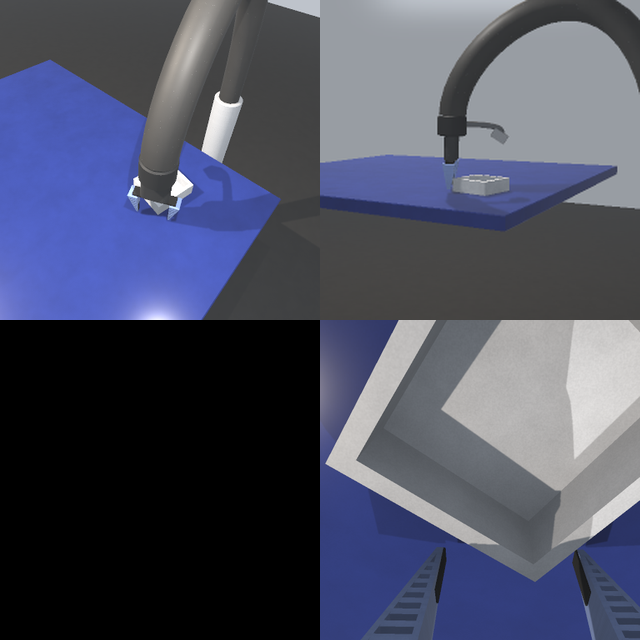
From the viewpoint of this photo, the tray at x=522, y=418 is 0.120 m away.
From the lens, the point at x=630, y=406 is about 0.115 m away.
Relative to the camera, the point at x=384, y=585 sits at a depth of 0.181 m.
